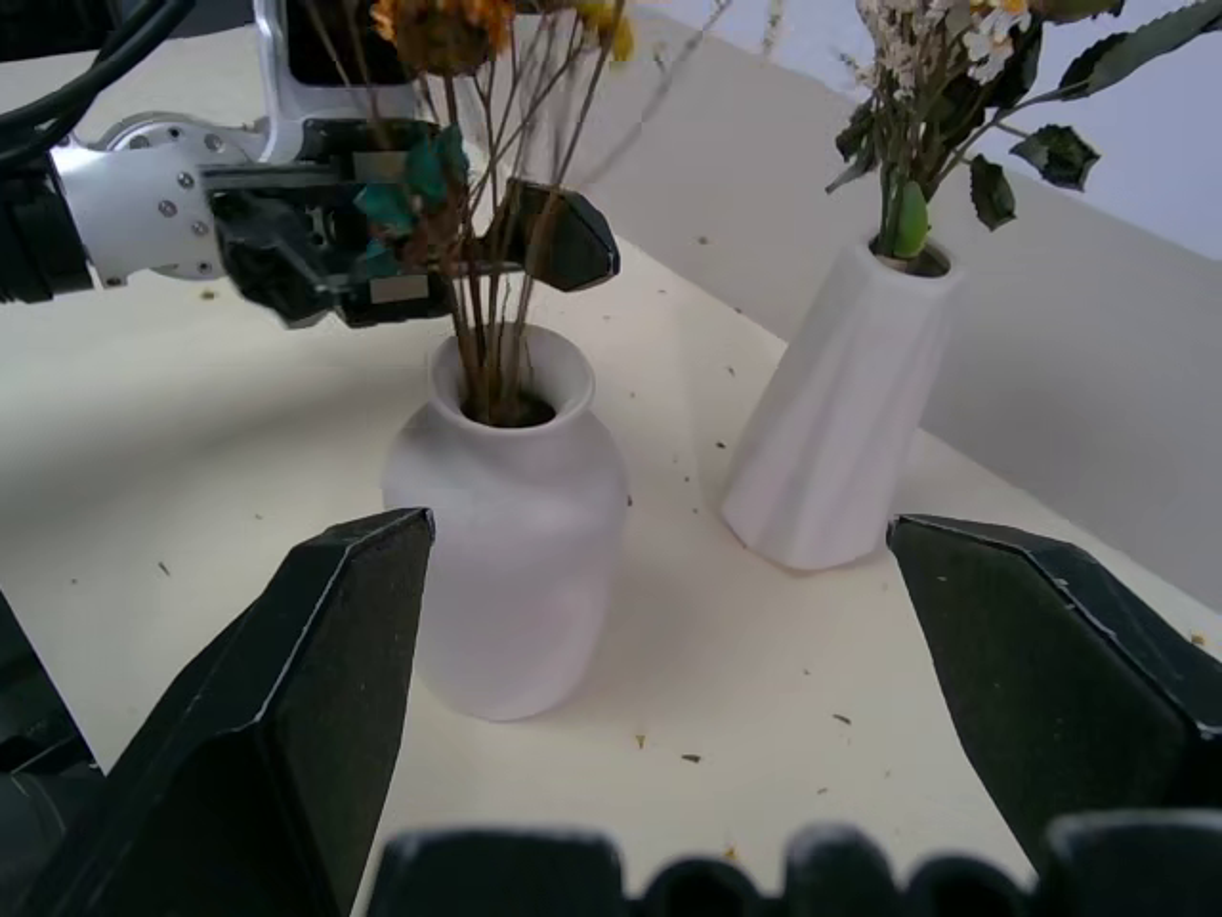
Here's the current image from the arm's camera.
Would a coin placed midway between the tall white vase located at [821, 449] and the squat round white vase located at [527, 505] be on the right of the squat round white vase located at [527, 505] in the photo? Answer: yes
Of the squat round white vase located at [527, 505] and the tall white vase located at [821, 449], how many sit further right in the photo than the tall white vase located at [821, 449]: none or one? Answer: none
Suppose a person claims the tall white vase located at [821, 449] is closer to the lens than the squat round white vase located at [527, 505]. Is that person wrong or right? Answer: wrong
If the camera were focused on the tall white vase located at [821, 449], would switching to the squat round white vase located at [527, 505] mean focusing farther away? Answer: no
